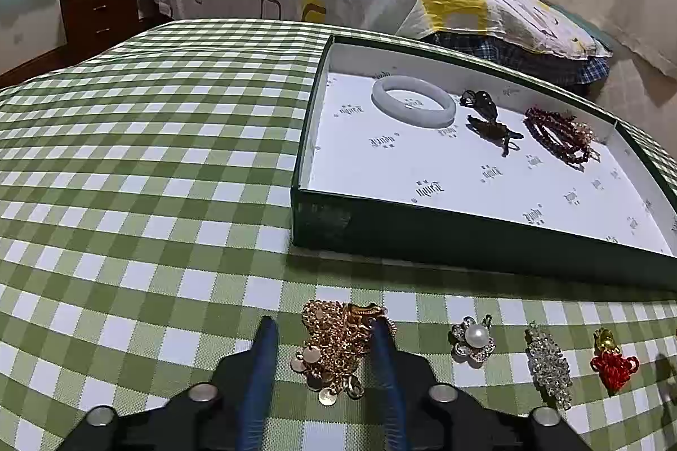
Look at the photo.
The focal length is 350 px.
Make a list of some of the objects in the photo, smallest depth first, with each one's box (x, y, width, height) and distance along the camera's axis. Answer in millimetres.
1. clear crystal brooch: [526, 321, 46, 89], 121 mm
2. white bangle bracelet: [371, 75, 86, 53], 239 mm
3. black hair clip: [460, 90, 64, 68], 239 mm
4. dark red beaded bracelet: [524, 107, 75, 64], 252 mm

